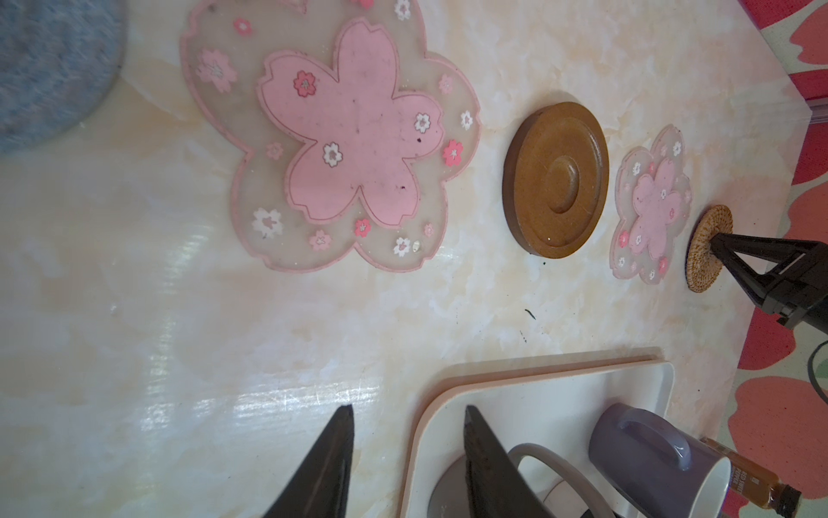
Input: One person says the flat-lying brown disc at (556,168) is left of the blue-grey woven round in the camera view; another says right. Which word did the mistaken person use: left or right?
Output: left
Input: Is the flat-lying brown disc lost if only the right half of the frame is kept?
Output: no
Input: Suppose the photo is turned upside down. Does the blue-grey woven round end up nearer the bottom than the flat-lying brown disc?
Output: yes
